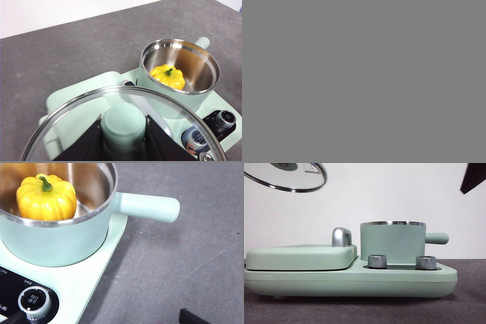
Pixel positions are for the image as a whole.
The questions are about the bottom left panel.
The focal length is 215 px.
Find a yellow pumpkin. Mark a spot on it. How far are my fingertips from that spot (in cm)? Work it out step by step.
Where the fingertips would meet: at (105, 317), depth ≈ 12.3 cm
Yellow pumpkin: at (46, 198), depth ≈ 27.2 cm
Forward = object depth - fingertip depth = 27.2 - 12.3 = 14.9 cm
Right of the fingertips ≈ -7.3 cm
Down from the fingertips ≈ -11.5 cm
Distance = sqrt(forward^2 + right^2 + down^2) = sqrt(14.9^2 + (-7.3)^2 + (-11.5)^2) = 20.2 cm
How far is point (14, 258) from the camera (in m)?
0.283
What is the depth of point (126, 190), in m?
0.465
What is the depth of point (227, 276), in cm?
37.2
